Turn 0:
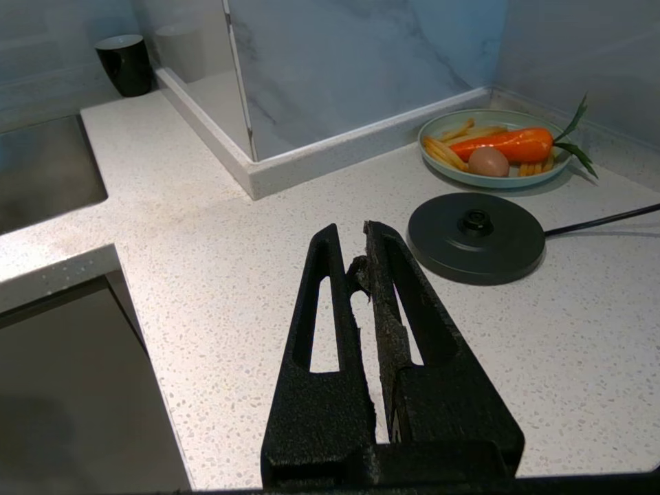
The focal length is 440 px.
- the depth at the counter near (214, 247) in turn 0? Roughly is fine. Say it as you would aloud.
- Forty-nine centimetres
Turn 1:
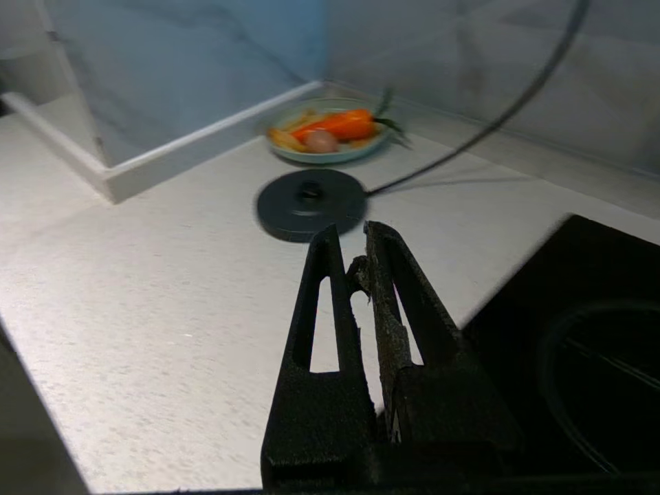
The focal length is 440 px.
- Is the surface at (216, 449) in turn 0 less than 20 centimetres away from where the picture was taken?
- No
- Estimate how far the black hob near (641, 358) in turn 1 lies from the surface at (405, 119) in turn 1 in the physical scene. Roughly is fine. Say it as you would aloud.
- Forty-five centimetres
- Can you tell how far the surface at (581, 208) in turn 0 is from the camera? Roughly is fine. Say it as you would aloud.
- Fifty centimetres
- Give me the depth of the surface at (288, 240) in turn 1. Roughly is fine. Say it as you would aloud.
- Fifty centimetres
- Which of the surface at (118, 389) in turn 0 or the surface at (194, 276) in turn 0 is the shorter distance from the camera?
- The surface at (194, 276) in turn 0
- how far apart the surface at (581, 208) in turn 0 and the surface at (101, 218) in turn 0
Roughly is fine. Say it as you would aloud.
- Fifty-seven centimetres
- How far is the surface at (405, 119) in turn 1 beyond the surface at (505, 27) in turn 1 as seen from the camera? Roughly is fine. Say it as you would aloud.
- Fifteen centimetres
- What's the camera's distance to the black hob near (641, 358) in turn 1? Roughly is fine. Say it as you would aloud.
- Thirty-six centimetres
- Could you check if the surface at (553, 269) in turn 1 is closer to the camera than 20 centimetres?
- No
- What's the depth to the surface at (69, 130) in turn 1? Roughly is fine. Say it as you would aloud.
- Sixty-three centimetres
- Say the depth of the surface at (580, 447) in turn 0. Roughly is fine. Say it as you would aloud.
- Thirty centimetres
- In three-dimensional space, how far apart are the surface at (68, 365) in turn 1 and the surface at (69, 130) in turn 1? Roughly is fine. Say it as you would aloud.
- Thirty-nine centimetres
